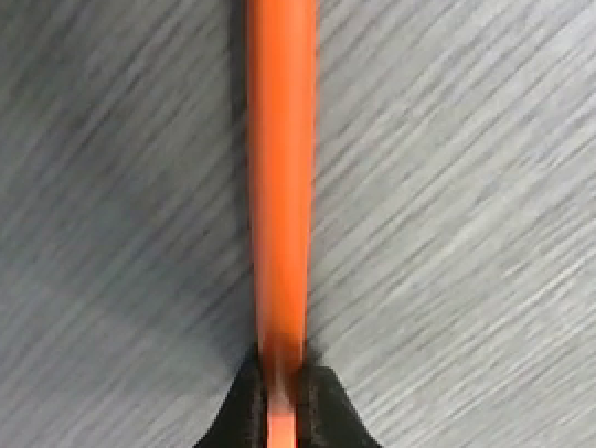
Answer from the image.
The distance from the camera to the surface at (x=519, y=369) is 156 mm.
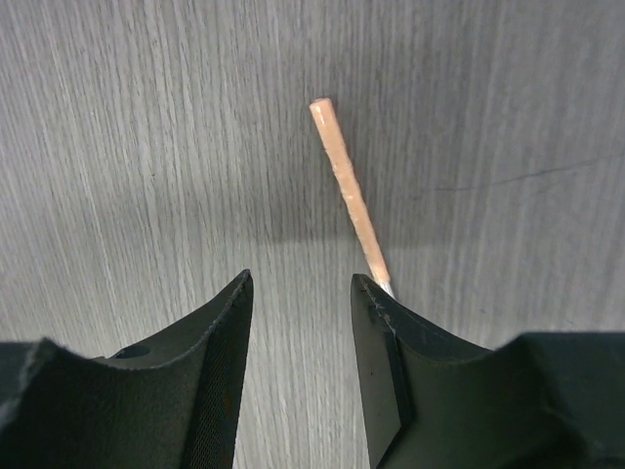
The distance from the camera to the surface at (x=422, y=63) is 139 mm.
